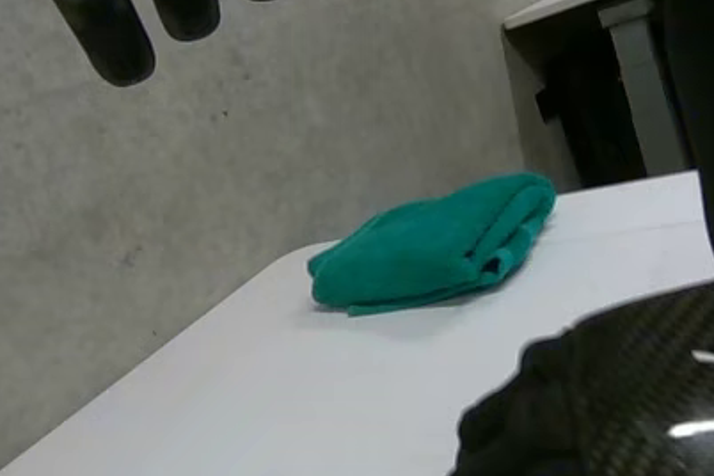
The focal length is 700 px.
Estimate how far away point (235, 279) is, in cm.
90.4
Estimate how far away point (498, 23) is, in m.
1.709
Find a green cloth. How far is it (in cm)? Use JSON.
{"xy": [434, 249], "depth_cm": 57.2}
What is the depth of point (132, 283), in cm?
77.9
